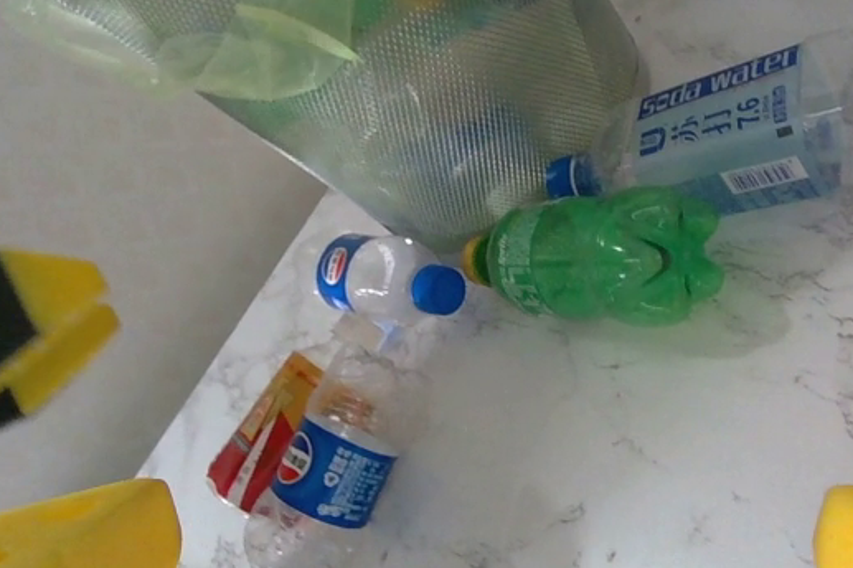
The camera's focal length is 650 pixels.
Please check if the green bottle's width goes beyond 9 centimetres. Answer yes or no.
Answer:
No
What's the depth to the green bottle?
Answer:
27.8 centimetres
